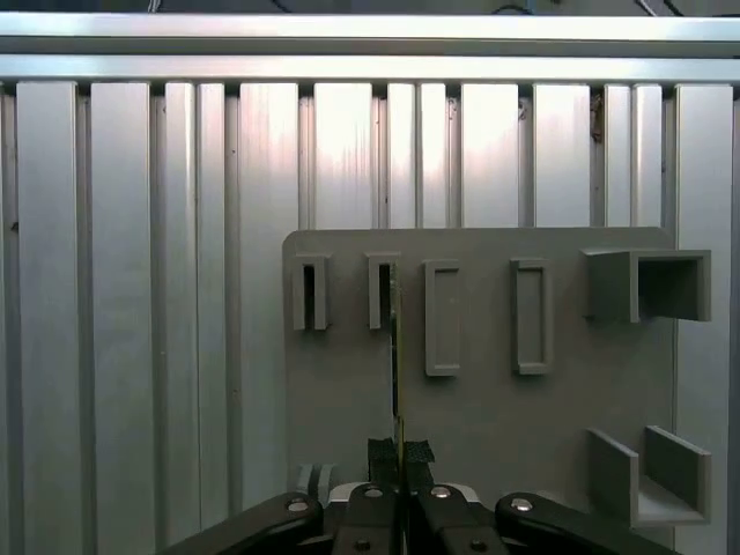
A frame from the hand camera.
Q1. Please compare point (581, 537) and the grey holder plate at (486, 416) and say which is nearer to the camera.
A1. Point (581, 537), I think.

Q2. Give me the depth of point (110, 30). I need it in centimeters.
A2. Approximately 24.1 cm.

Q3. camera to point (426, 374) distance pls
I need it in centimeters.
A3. 23.2 cm.

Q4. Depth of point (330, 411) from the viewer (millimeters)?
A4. 241 mm, roughly.

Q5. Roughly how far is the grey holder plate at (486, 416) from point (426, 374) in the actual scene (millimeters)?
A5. It comes to 43 mm.

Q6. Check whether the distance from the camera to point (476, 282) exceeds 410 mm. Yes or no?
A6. No

